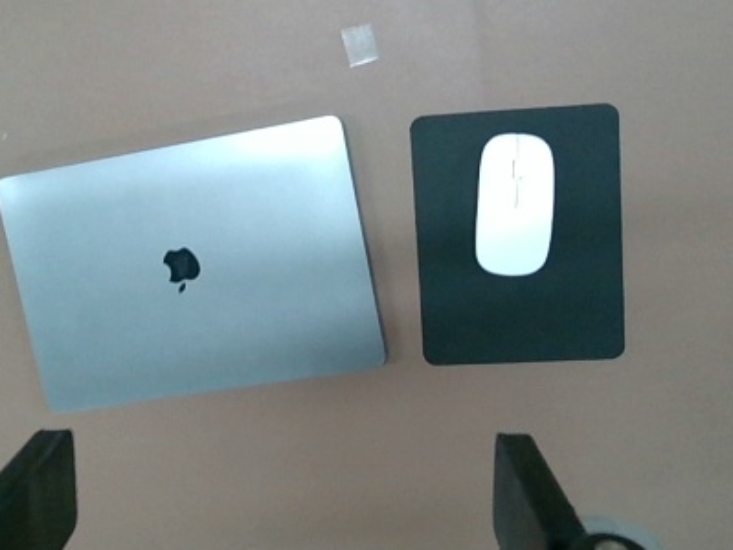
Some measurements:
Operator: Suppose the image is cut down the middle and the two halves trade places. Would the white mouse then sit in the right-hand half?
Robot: no
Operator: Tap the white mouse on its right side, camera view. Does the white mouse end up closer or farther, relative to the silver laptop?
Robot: closer
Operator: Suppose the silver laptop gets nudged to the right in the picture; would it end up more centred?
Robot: yes
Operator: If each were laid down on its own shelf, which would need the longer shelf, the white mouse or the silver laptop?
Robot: the silver laptop
